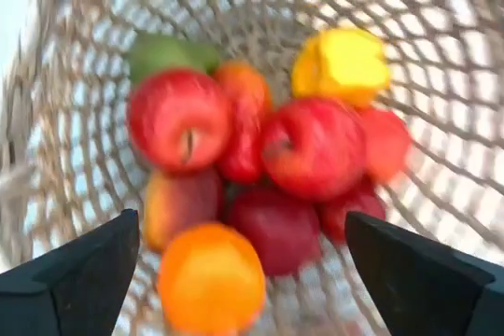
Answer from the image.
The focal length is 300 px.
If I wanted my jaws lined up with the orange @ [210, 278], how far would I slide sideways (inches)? Left: 0.6in
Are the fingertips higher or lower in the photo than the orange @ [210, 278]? Higher
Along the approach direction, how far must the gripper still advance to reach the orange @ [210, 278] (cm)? 4.6cm
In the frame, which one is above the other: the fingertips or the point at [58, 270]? The fingertips
